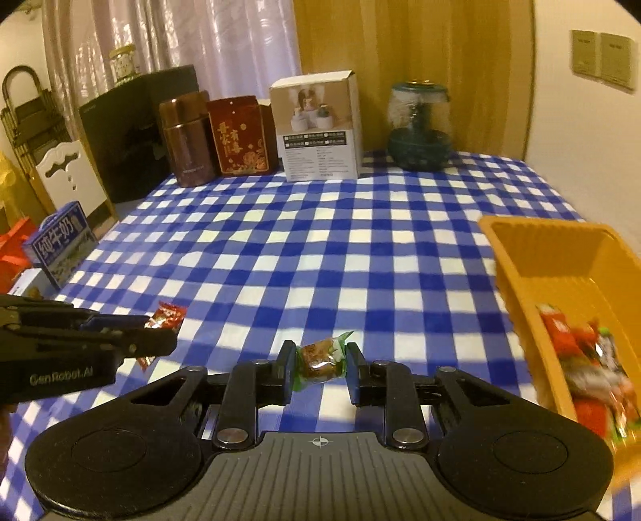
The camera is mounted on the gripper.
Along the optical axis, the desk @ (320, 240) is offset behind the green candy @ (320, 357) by 245 millimeters.
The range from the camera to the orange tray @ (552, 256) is 266 millimeters.
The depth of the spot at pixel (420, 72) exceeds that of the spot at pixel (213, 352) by 210 millimeters.
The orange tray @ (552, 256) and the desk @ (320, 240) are 290 millimeters apart.
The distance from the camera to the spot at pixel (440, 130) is 450 millimeters.
